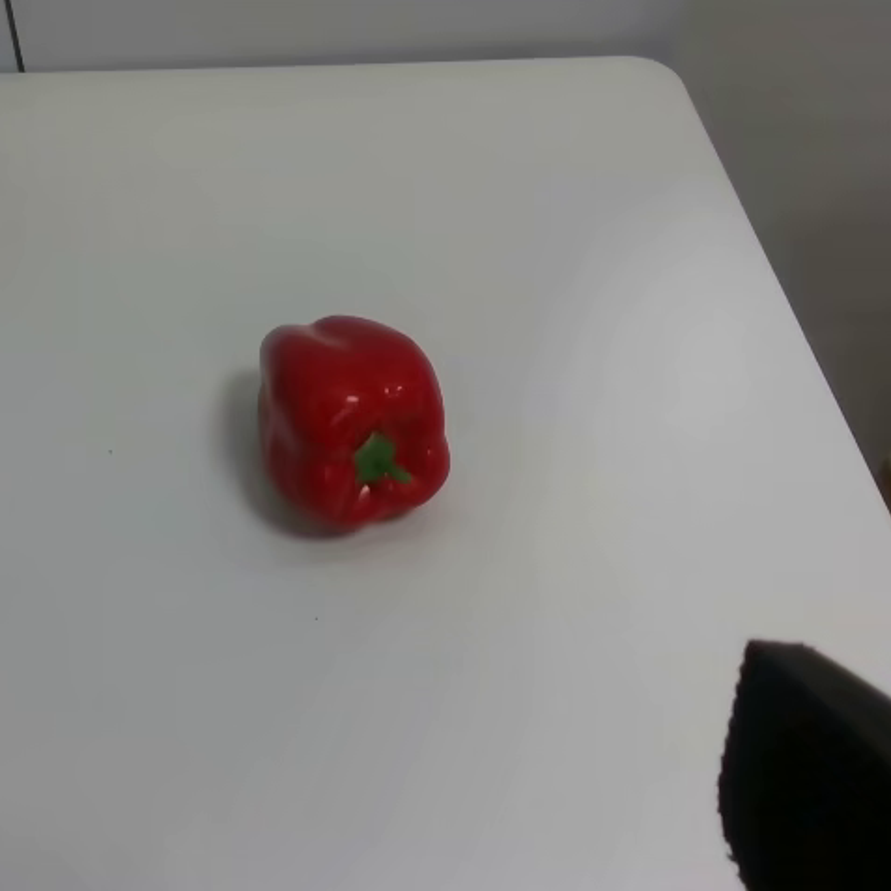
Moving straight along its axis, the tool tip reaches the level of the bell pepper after 0.29 metres.
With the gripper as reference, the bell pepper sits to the right.
